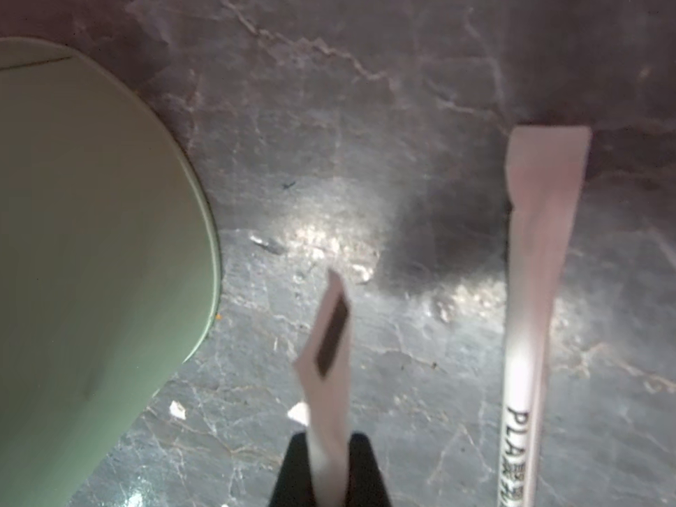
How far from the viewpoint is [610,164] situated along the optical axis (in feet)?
0.30

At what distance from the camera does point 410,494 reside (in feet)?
0.49

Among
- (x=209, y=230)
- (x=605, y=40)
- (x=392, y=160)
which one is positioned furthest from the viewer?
(x=209, y=230)

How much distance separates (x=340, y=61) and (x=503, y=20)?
0.03 meters

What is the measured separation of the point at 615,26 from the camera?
3.15 inches

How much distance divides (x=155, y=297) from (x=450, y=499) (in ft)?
0.33

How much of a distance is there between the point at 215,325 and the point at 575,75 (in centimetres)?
11.2

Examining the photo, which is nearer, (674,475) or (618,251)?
(618,251)

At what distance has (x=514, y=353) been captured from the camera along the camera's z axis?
0.12m

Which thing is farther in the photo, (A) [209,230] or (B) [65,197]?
(A) [209,230]

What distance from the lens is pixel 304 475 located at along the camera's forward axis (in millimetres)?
88

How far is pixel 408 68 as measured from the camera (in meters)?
0.09

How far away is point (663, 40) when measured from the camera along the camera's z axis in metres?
0.08

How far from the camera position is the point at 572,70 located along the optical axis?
85mm

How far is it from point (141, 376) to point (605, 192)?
10.8 centimetres

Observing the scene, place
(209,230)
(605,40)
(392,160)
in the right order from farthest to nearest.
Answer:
(209,230), (392,160), (605,40)

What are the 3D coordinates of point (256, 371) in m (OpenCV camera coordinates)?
(-0.025, 0.032, 0.147)

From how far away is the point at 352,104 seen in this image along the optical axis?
101 mm

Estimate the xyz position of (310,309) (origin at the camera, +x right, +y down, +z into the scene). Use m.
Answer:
(-0.008, 0.013, 0.130)

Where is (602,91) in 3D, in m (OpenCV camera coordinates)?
(0.049, -0.028, 0.085)

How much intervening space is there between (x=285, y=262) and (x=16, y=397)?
6.3cm
